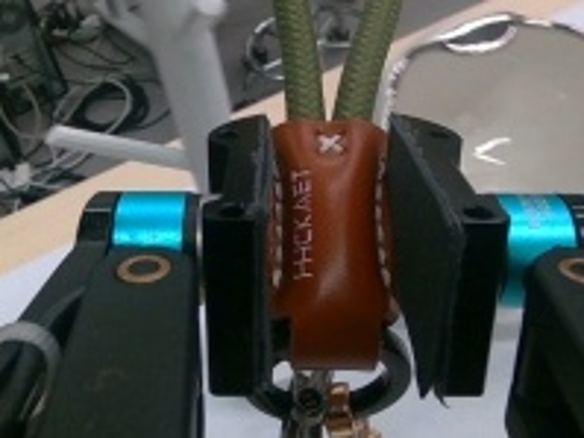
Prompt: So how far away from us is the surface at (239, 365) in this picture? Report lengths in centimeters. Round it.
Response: 9 centimetres

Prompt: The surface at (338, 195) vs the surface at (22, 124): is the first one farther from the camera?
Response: no

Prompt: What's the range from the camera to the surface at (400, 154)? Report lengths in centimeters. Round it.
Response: 10 centimetres

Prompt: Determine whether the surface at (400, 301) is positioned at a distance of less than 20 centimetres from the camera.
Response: yes

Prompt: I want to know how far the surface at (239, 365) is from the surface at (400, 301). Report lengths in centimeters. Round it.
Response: 3 centimetres

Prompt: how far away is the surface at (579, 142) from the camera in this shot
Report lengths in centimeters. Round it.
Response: 33 centimetres

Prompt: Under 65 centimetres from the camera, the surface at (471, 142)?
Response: yes

